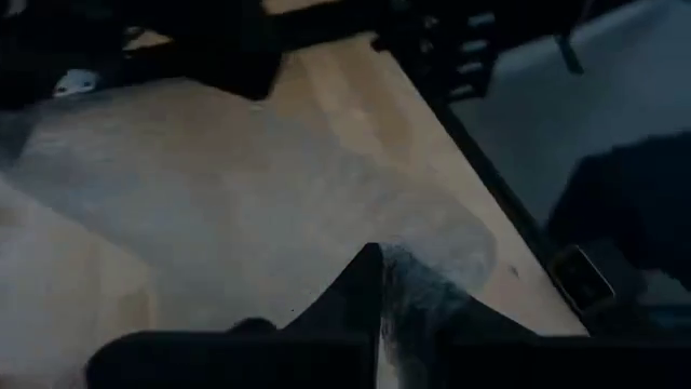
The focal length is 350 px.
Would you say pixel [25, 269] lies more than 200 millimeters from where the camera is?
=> Yes
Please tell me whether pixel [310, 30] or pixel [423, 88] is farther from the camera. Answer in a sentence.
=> In terms of distance to the camera, between pixel [310, 30] and pixel [423, 88] the larger belongs to pixel [310, 30].
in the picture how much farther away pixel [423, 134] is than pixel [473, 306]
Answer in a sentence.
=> The front-to-back separation from pixel [473, 306] back to pixel [423, 134] is 332 millimeters.
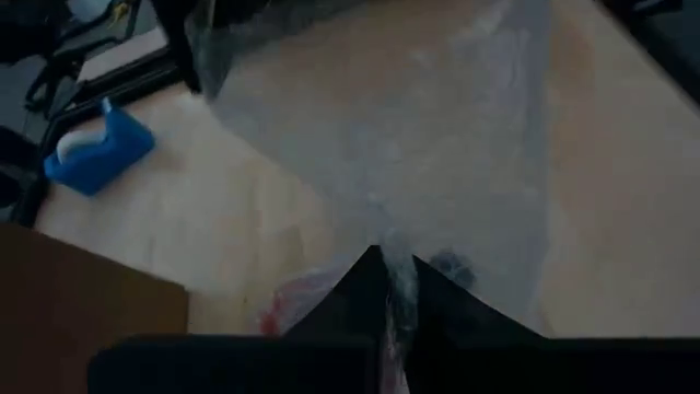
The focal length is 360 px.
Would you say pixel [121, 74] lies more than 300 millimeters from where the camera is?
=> Yes
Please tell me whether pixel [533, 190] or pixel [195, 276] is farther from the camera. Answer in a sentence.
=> In terms of distance to the camera, between pixel [533, 190] and pixel [195, 276] the larger belongs to pixel [195, 276].
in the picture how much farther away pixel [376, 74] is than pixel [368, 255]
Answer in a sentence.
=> The front-to-back separation from pixel [368, 255] back to pixel [376, 74] is 300 millimeters.
